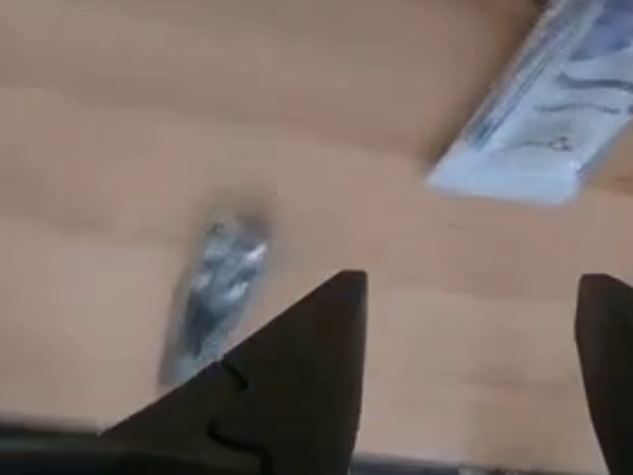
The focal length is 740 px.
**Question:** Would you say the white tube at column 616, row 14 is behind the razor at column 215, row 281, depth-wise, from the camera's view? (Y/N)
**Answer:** N

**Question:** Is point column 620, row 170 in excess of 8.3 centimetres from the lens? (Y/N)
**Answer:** Y

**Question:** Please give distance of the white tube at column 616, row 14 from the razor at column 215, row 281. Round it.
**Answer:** 12 centimetres

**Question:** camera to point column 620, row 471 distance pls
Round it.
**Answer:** 9 centimetres

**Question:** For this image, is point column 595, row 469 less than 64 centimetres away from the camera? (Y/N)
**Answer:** Y

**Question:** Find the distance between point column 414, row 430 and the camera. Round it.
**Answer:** 27 centimetres

